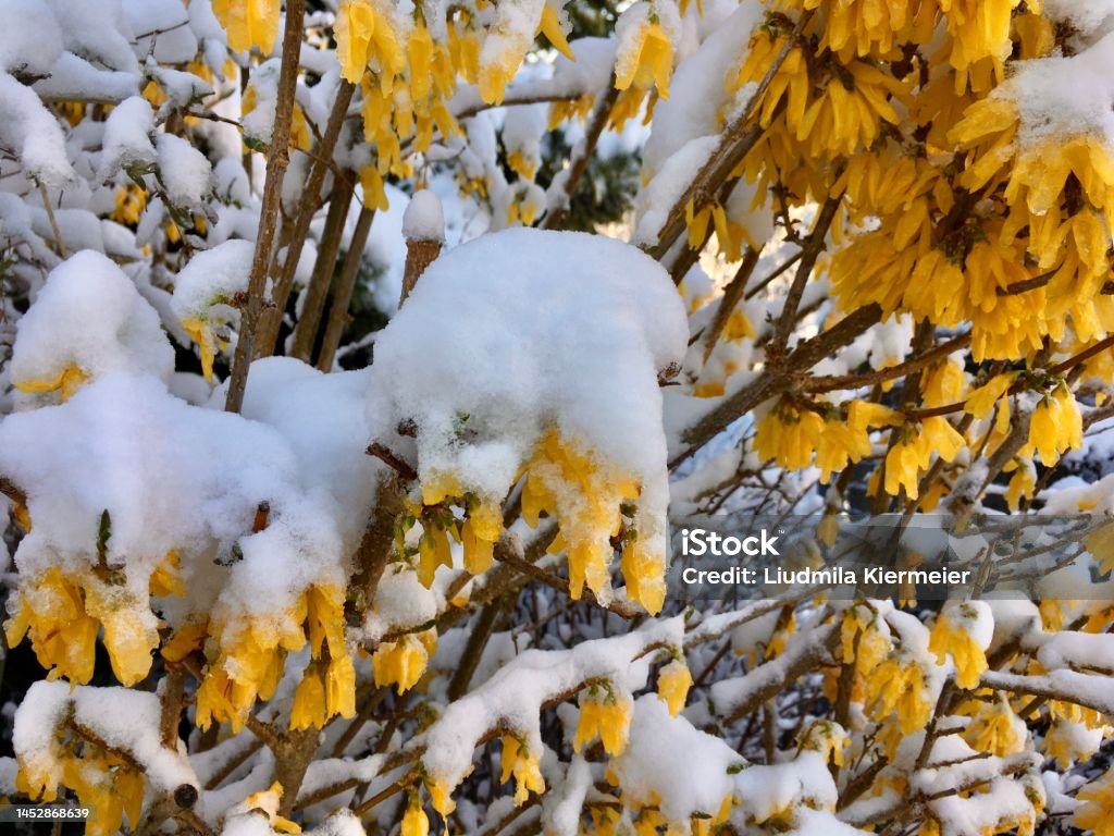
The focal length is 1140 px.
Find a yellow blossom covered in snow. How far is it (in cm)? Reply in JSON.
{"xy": [960, 642], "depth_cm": 48.7}
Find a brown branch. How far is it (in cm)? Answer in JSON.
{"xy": [304, 221], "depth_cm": 45.2}
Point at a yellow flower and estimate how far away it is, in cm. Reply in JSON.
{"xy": [56, 625], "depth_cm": 30.2}
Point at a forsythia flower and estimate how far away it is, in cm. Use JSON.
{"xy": [920, 455], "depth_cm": 45.8}
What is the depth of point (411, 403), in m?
0.30
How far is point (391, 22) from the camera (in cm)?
32.0
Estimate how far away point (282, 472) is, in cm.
32.6
